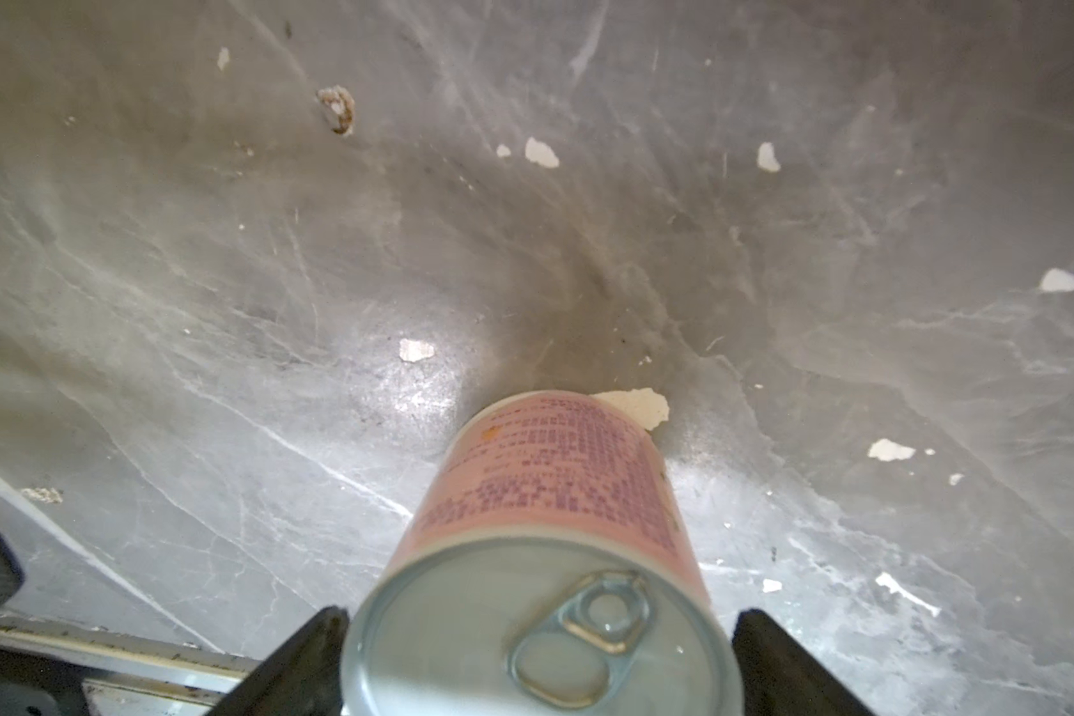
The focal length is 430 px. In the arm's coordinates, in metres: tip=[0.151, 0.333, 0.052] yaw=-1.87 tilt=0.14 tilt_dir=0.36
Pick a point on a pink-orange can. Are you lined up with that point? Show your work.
Pink-orange can: at (540, 645)
Where the gripper would land: (534, 630)
Gap right in the picture: about 0.002 m
Gap up in the picture: about 0.010 m (measured parallel to the ground, though from here the point appears below the landing spot)
Picture right, in the arm's axes = (cos(yaw), sin(yaw)) = (cos(-1.87), sin(-1.87)) = (-0.295, -0.956)
Picture up, in the arm's axes = (-sin(yaw), cos(yaw)) = (0.956, -0.295)
Move = gap right * picture right + gap up * picture up = 0.002 * (-0.295, -0.956) + 0.010 * (0.956, -0.295) = (0.009, -0.005) m
New position = tip + move = (0.151, 0.333) + (0.009, -0.005) = (0.160, 0.328) m
Length of the move = sqrt(0.009^2 + (-0.005)^2) = 0.010 m
Lined up (within 0.02 m)? 0.010 < 0.02, so yes
